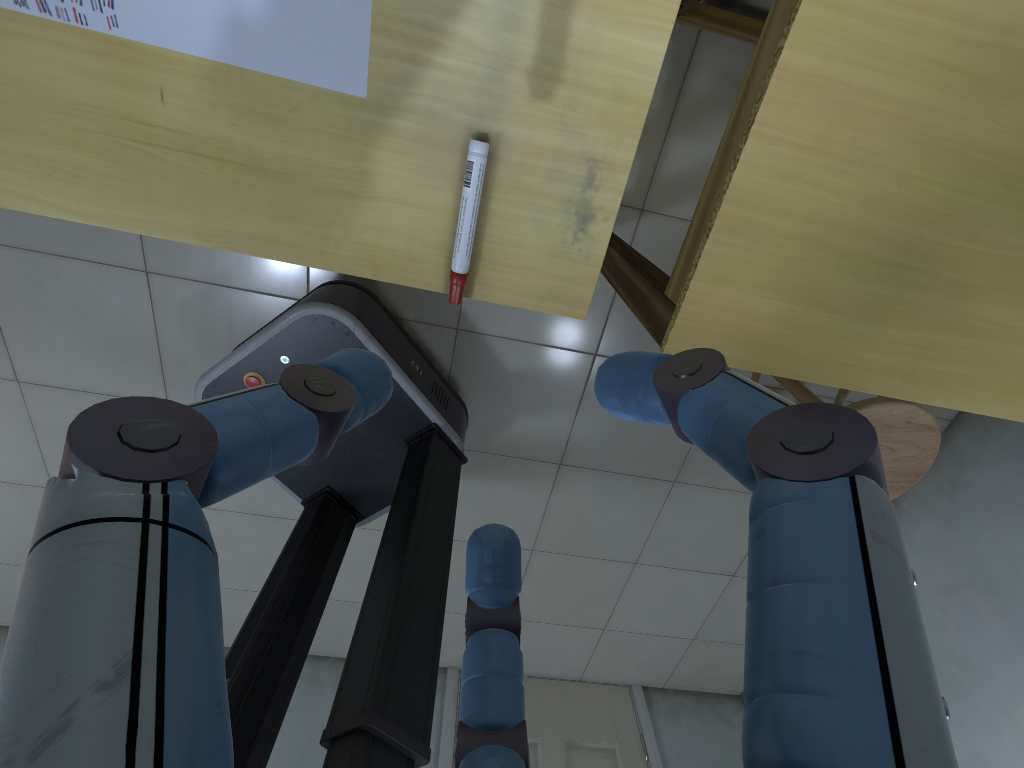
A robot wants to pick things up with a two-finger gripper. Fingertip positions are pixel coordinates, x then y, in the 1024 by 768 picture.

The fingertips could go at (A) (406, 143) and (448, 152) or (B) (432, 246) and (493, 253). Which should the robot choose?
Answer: B

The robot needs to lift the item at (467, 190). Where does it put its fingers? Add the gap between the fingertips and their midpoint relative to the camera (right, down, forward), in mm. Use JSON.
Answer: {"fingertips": [[446, 222], [487, 231]], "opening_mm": 38, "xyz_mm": [-42, -145, 423]}

